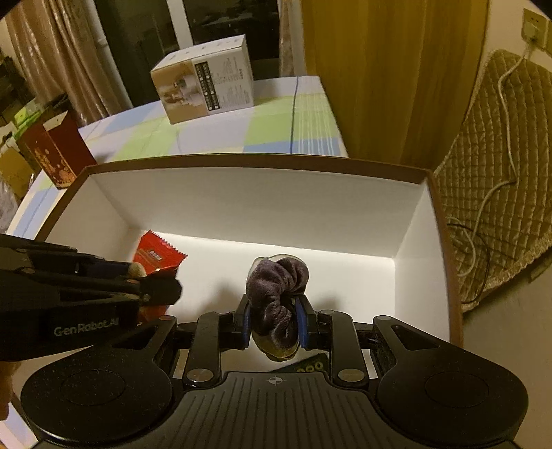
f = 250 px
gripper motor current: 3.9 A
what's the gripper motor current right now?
3.9 A

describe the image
A black gripper holds a dark, shiny, crumpled fabric item over an open white box, with a table and a woven surface behind.

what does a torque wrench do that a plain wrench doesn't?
It lets you tighten a fastener to a set torque.

What's the camera's distance to the dark purple velvet scrunchie near column 276, row 294 in millimeters? Tell me briefly.
It's 130 mm away.

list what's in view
black gripper, dark scrunchie-like item, open white box, red packet, carton, checked tablecloth, cable

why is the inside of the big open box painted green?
it isn't, the inside is white

From the camera's point of view, is the white carton near column 207, row 88 or the point near column 311, row 364 farther away? Tell me briefly.
The white carton, I'd say.

